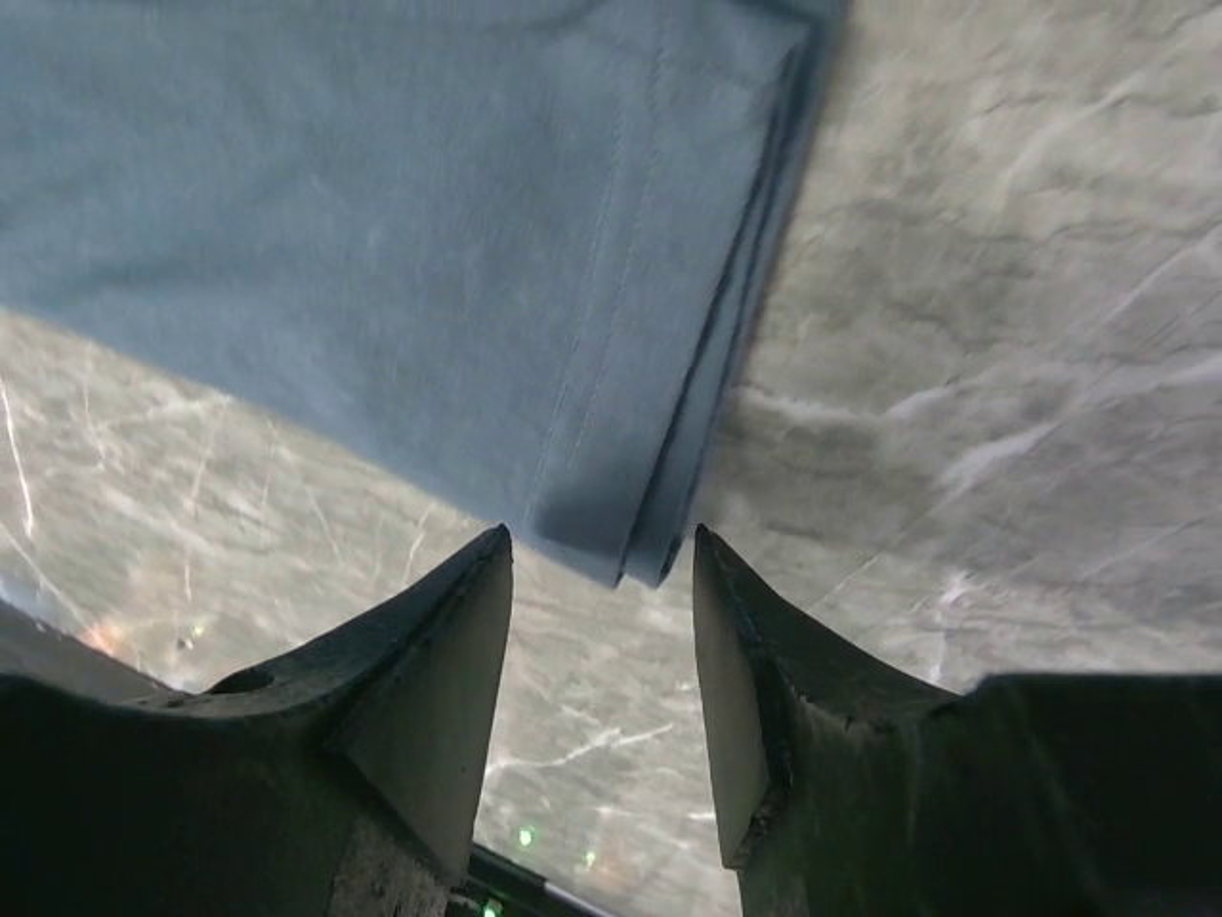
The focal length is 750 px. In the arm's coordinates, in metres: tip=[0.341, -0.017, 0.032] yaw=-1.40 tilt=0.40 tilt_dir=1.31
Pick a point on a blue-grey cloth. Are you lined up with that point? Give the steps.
Blue-grey cloth: at (461, 234)
Spot straight below the gripper: (619, 512)
Offset right in the picture ≈ -0.032 m
Offset up in the picture ≈ 0.054 m
Picture right, in the arm's axes = (cos(yaw), sin(yaw)) = (cos(-1.40), sin(-1.40)) = (0.170, -0.985)
Picture up, in the arm's axes = (-sin(yaw), cos(yaw)) = (0.985, 0.170)
Move = offset right × picture right + offset up × picture up = -0.032 × (0.170, -0.985) + 0.054 × (0.985, 0.170) = (0.048, 0.041) m
Goal = tip + move = (0.341, -0.017) + (0.048, 0.041) = (0.389, 0.024) m
Length of the move = √(0.048² + 0.041²) = 0.063 m
Lined up (within 0.02 m)? 0.063 ≥ 0.02, so no
